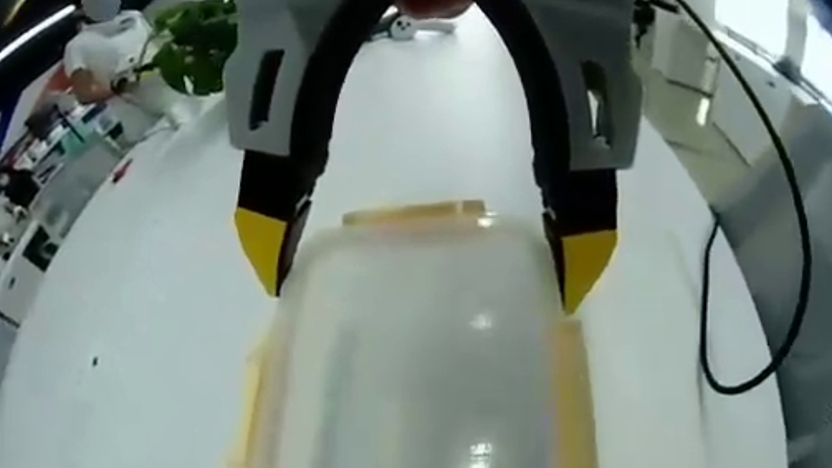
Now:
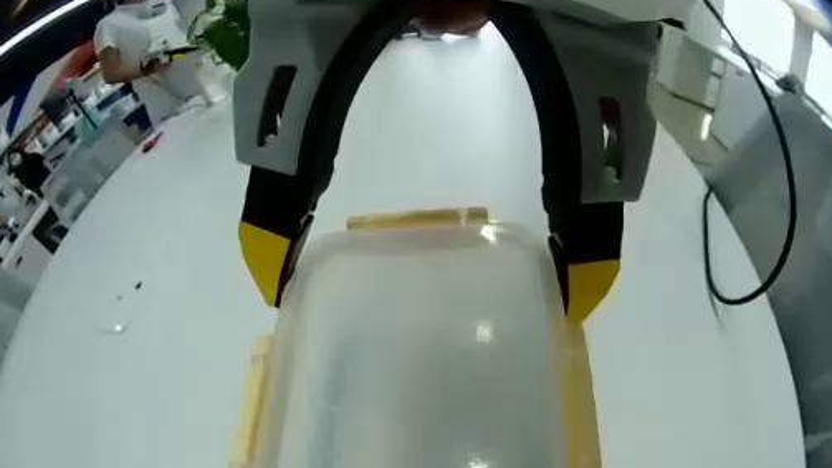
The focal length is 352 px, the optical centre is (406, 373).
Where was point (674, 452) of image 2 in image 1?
out of view
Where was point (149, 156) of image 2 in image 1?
[122, 183]
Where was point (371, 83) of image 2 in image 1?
hidden
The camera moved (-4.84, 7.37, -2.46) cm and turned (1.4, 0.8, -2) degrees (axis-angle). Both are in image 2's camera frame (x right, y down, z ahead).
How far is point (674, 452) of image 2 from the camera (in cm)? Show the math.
Same point in image 1: out of view, so can't triangulate
Depth by eye ≈ 14.5 cm
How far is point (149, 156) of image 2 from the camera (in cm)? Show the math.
Same point in image 1: (122, 183)
Lens distortion: too large to triangulate
Depth by eye ≈ 52.1 cm
